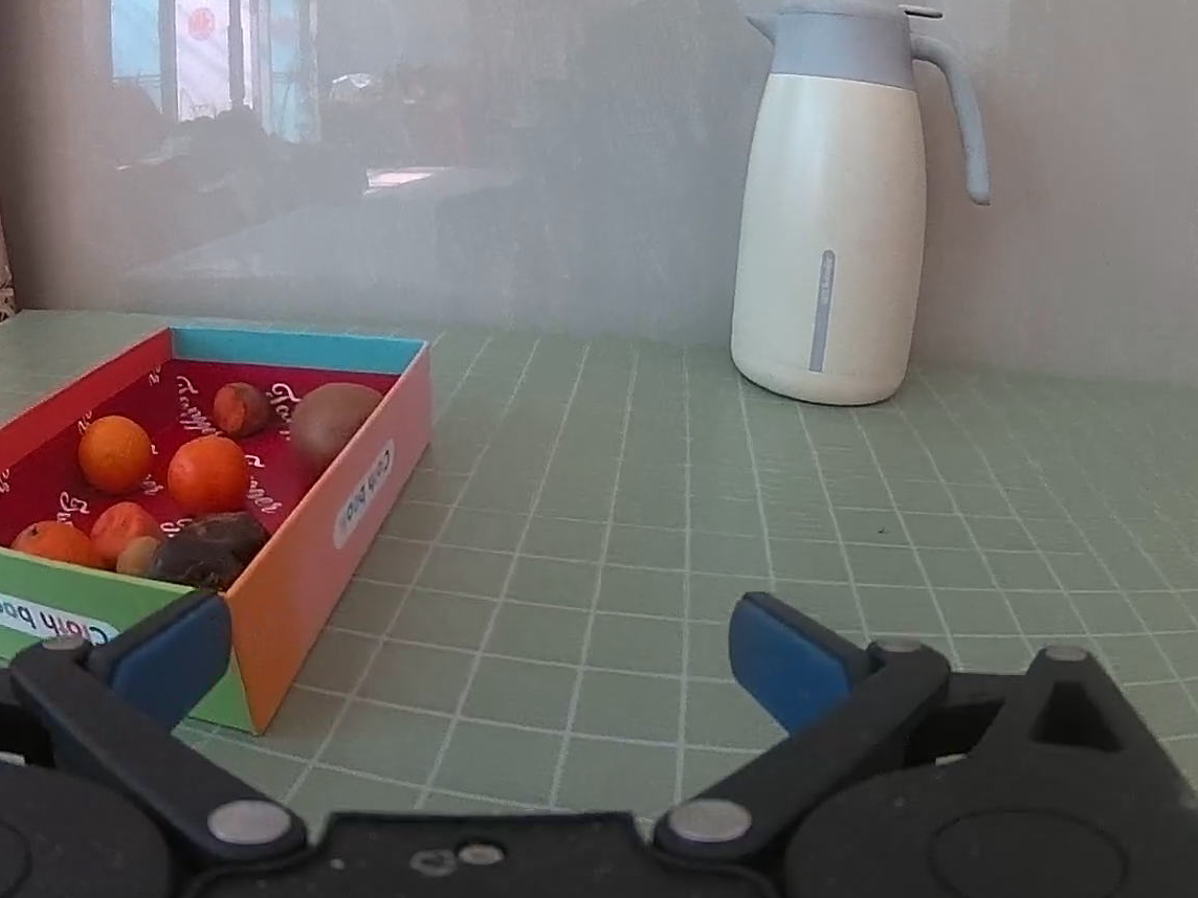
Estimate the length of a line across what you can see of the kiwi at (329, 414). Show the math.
Physical size ≈ 4.5 cm
Edge pixels: (297, 454), (355, 383)
Apparent size = √((355 − 297)² + (454 − 383)²) = 92 px
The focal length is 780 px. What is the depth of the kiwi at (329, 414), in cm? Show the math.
Depth = focal length × physical size / apparent size = 780 × 4.5 / 92 = 38.2 cm
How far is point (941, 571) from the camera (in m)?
0.30
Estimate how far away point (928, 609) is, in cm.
27.6
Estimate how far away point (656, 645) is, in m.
0.27
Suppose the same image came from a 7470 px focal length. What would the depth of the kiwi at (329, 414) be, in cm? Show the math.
Depth = focal length × physical size / apparent size = 7470 × 4.5 / 92 = 365.4 cm
